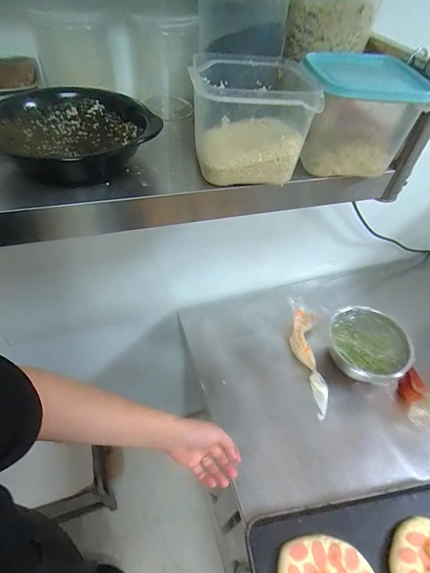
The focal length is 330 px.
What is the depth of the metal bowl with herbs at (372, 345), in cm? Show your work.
Endpoints: (329, 348), (413, 349)
Real span ≈ 18.6 cm
Span in pixels = √((413 - 329)² + (349 - 348)²) = 84 px
Depth = focal length · real span / span in pixels = 330 · 18.6 / 84 = 73.1 cm
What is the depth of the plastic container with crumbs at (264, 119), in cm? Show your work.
Endpoints: (194, 107), (323, 107)
Real span ≈ 13.0 cm
Span in pixels = 323 - 194 = 129 px
Depth = focal length · real span / span in pixels = 330 · 13.0 / 129 = 33.3 cm
